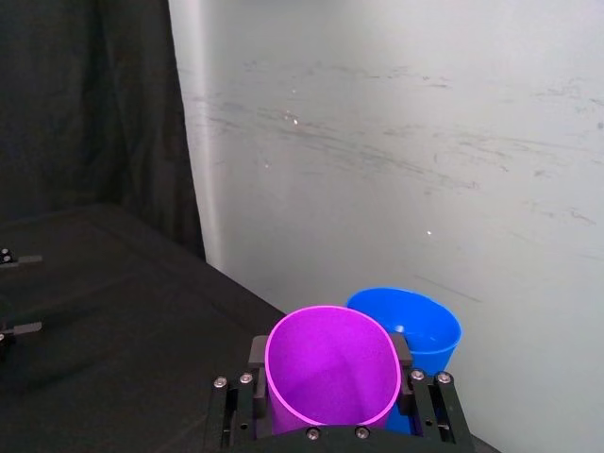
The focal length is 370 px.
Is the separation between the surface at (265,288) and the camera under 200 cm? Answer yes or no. Yes.
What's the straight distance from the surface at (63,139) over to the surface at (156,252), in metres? 0.352 m.
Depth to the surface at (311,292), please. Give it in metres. 0.895 m.
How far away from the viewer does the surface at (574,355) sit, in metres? 0.539 m.
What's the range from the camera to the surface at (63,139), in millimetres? 745 mm.
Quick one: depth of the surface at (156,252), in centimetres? 61.4 cm.
